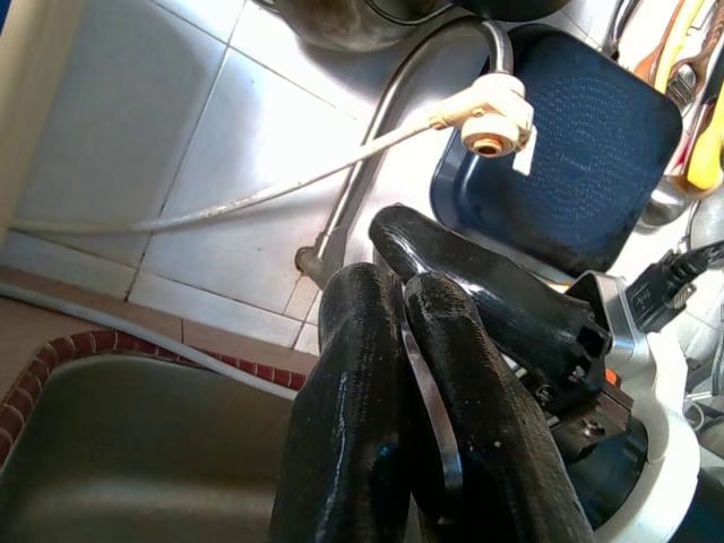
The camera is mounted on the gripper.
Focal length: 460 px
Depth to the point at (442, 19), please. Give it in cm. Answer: 44.4 centimetres.
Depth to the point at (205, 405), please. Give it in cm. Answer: 43.5 centimetres.
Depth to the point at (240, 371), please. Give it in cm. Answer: 44.1 centimetres.
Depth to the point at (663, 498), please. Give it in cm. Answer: 12.1 centimetres.
